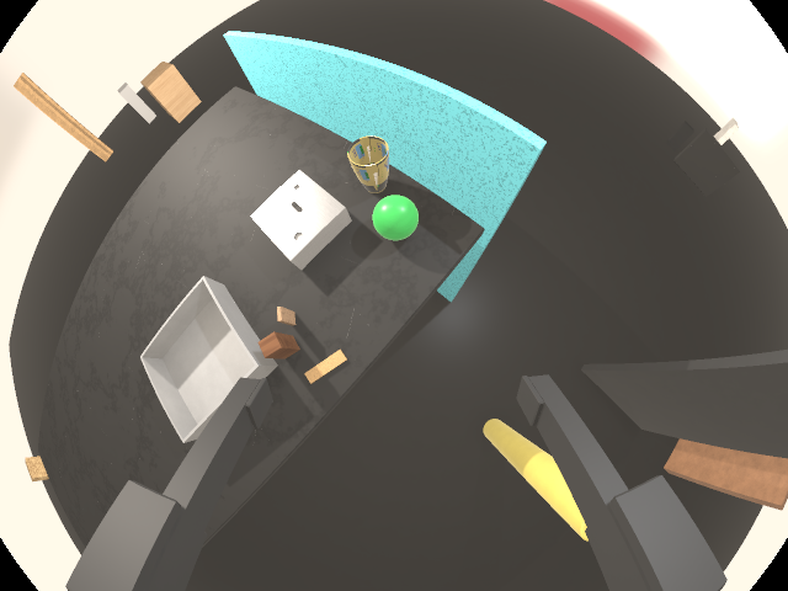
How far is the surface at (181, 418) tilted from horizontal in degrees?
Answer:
90
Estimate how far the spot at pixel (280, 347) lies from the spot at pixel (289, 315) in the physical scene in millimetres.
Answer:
66
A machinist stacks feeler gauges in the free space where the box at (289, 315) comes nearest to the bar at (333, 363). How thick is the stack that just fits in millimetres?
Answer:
69
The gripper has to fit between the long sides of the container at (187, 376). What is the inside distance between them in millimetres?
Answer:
168
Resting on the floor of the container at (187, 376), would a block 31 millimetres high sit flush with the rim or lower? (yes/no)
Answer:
Yes.
